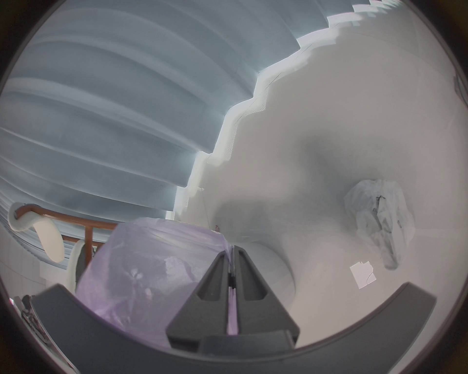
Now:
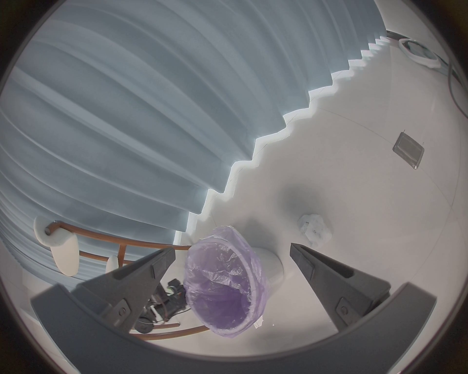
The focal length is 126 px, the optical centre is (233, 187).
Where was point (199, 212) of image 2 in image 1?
[184, 184]
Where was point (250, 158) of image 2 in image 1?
[250, 96]
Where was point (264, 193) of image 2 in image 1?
[273, 145]
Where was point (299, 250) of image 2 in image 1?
on the gripper
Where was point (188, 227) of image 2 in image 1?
[176, 205]
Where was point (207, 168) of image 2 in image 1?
[184, 116]
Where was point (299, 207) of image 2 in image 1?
[346, 165]
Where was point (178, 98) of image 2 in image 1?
[126, 25]
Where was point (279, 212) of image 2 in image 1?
[304, 176]
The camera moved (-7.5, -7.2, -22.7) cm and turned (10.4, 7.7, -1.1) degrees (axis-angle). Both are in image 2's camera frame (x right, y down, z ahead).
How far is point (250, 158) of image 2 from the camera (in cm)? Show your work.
Match in image 1: (250, 96)
Lens distortion: too large to triangulate
Estimated depth ≈ 64.0 cm
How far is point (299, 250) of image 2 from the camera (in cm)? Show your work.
Match in image 1: it moves with the camera, so can't triangulate
Estimated depth ≈ 8.2 cm
